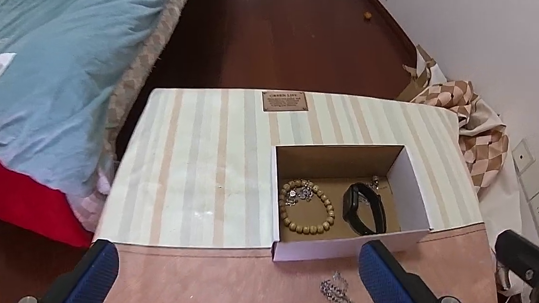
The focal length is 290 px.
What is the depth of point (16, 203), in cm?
51.4
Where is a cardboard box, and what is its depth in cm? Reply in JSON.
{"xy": [339, 167], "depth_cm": 37.1}
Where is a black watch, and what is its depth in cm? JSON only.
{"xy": [355, 190], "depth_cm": 34.2}
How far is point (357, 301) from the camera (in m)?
0.291
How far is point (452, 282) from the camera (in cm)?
28.2
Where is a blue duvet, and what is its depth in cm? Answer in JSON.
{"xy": [76, 3], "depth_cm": 54.8}
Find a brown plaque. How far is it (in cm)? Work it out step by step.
Position in the image: (275, 100)
Edges: (263, 101), (306, 100)
Apparent size = √((306 - 263)² + (101 - 100)²) = 43 px
Real size ≈ 7.5 cm
Distance from the camera = focal length · real size / apparent size = 290 · 7.5 / 43 = 50.6 cm
